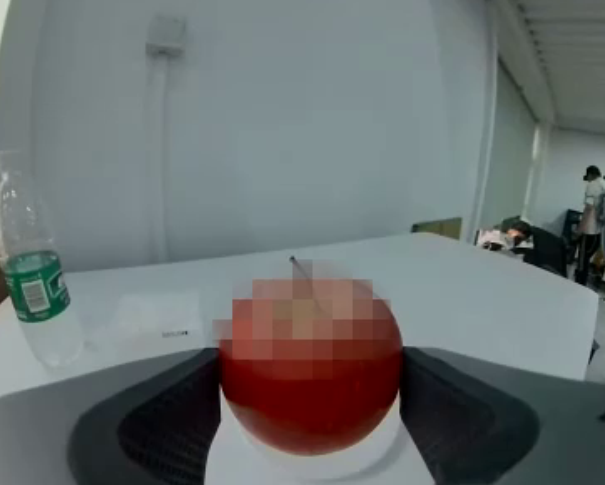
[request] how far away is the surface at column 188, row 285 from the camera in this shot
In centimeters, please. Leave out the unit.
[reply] 43.5
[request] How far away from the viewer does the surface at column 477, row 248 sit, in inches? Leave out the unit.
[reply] 28.4
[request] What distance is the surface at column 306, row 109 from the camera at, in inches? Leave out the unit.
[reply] 26.3
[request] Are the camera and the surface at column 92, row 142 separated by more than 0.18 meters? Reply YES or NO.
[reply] YES
